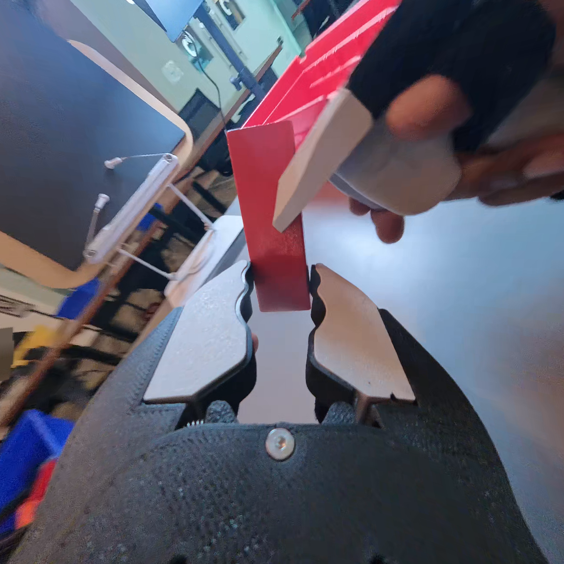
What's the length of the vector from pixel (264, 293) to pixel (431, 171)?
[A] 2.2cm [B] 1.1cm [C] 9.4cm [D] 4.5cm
C
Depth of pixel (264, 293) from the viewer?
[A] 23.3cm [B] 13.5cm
B
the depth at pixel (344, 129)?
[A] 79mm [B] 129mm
A
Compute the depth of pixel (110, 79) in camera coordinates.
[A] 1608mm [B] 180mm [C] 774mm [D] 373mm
D
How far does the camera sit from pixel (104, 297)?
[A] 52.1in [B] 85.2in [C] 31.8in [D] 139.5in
A
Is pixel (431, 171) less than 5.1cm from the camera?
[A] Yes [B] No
B
